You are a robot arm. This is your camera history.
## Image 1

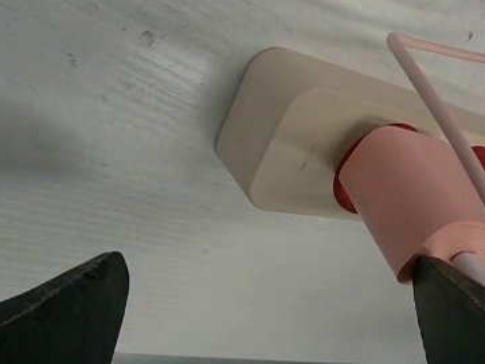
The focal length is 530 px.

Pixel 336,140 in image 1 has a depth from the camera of 17 centimetres.
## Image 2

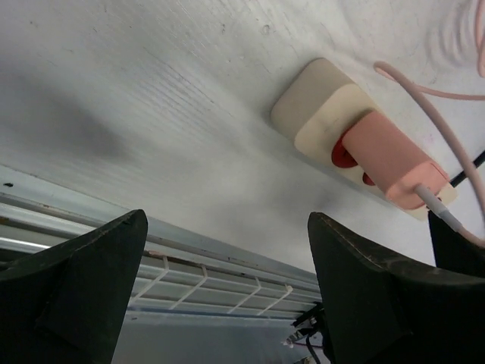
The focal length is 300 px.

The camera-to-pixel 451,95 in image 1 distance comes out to 22 centimetres.
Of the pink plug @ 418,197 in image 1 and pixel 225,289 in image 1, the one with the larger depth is pixel 225,289 in image 1.
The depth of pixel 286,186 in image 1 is 17 centimetres.
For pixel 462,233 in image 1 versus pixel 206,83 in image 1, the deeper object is pixel 206,83 in image 1.
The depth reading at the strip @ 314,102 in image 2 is 15 centimetres.
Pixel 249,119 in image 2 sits 18 centimetres from the camera.
